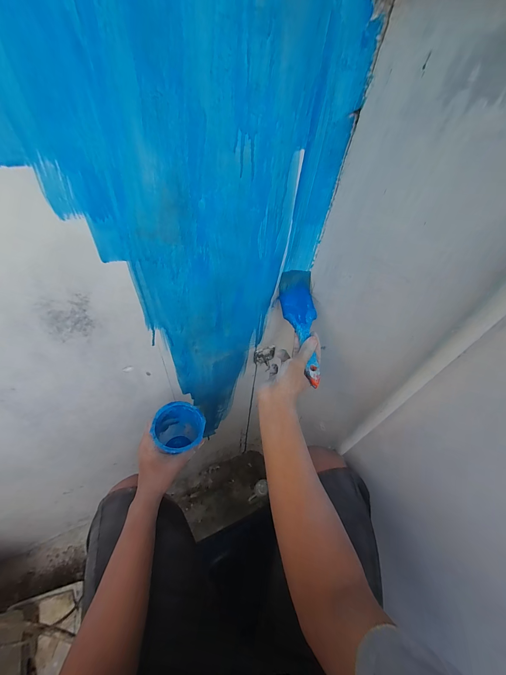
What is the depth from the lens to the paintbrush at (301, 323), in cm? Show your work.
Edge pixels: (296, 270), (315, 389)
Physical span parallel to the image plane ≈ 20.2 cm
Span in pixels = √((315 - 296)² + (389 - 270)²) = 121 px
Focal length ≈ 270 px
Distance from the camera = focal length × physical span / span in pixels = 270 × 20.2 / 121 = 45.1 cm
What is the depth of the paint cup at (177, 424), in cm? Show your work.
Edge pixels: (150, 428), (204, 427)
Physical span parallel to the image plane ≈ 10.9 cm
Span in pixels = √((204 - 150)² + (428 - 427)²) = 54 px
Distance from the camera = focal length × physical span / span in pixels = 270 × 10.9 / 54 = 54.5 cm
